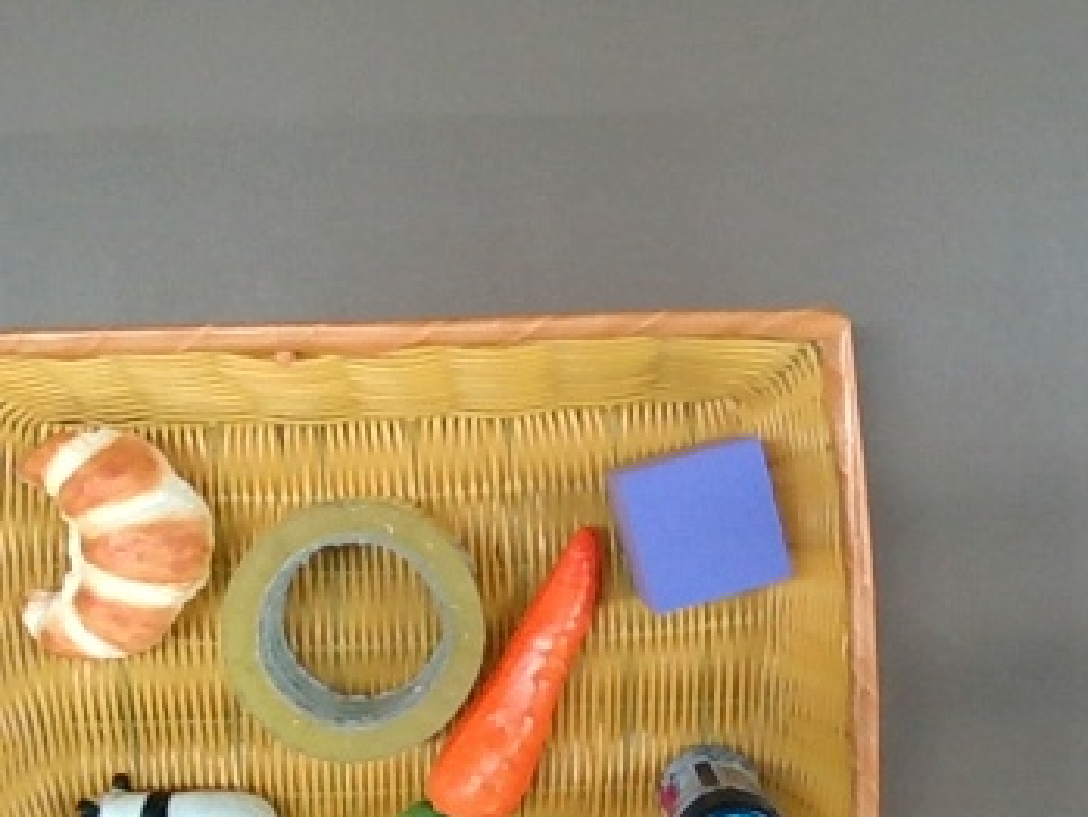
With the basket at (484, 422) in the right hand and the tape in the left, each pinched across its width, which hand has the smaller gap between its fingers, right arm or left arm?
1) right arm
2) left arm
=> 2
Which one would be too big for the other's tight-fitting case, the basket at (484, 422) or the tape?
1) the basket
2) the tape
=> 1
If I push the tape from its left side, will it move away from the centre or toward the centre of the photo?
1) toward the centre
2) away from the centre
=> 1
